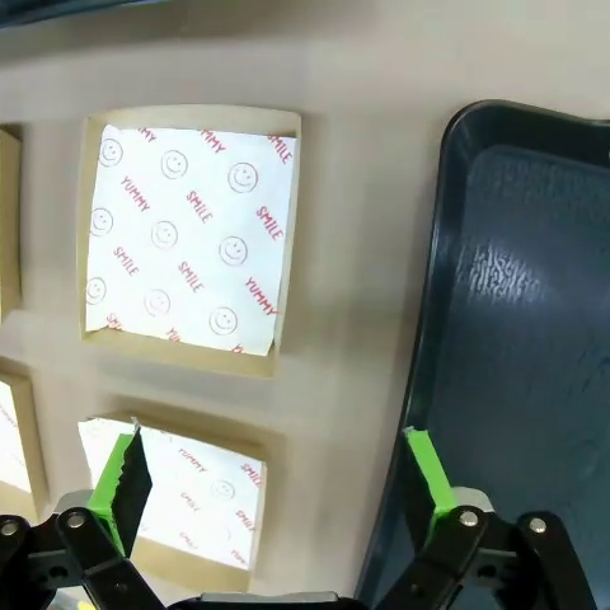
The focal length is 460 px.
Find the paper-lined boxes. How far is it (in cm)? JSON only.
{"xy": [192, 234], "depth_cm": 27.4}
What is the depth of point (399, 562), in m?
0.293
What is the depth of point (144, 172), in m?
0.270
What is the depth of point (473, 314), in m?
0.242
